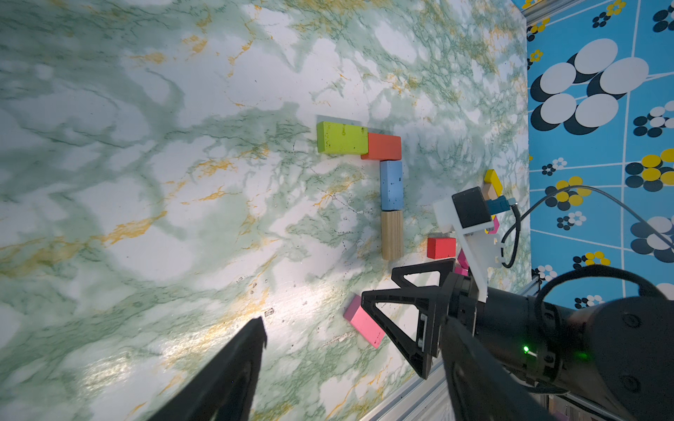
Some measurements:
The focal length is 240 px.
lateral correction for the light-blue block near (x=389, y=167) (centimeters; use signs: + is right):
+5.5
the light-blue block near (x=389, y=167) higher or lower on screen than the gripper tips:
higher
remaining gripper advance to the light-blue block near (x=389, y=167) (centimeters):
22.7
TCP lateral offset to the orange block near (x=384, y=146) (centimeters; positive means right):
+4.7
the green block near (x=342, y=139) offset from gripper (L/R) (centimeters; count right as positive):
-0.5
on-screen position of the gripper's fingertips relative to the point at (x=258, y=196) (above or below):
below
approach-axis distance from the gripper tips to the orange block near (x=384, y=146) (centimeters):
23.2
